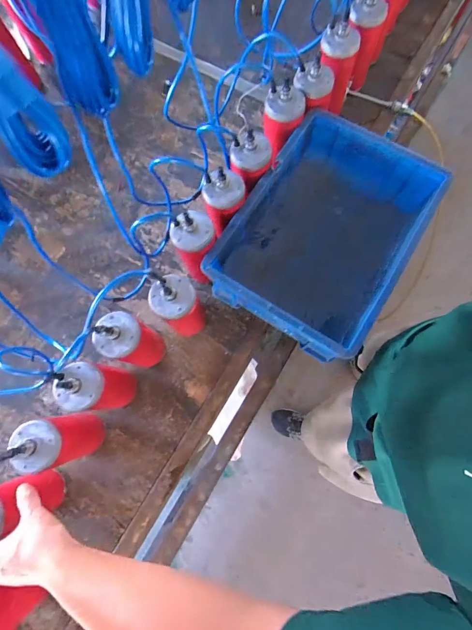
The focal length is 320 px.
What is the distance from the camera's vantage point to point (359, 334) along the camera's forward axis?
0.521 meters

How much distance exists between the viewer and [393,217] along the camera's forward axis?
681 mm

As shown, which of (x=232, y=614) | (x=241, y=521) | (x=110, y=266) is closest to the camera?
(x=232, y=614)

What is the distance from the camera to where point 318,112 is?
0.618 metres

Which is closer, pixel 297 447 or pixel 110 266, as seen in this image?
pixel 110 266

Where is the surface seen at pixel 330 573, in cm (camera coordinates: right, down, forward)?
(35.0, 96.3, 120.5)

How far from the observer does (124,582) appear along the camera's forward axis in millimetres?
329

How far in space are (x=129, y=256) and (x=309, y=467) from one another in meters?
1.110

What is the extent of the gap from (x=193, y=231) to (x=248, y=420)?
366mm

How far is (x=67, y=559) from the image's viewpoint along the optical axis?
0.369 metres

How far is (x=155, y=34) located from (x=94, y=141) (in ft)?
1.170

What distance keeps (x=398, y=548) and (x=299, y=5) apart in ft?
5.544

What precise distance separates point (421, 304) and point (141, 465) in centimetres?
128.7

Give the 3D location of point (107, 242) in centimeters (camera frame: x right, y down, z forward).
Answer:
(-28.7, -16.2, 72.0)

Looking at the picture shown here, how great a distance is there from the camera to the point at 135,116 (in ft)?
2.745

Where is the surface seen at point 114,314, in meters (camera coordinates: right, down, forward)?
(-0.195, 0.000, 0.518)

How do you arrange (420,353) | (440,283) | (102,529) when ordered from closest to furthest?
(420,353) → (102,529) → (440,283)

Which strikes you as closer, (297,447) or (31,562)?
(31,562)

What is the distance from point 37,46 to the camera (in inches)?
13.40

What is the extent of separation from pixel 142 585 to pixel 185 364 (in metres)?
0.378

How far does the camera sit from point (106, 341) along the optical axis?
1.644ft

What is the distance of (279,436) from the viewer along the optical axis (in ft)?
4.392

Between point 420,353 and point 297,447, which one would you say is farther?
point 297,447
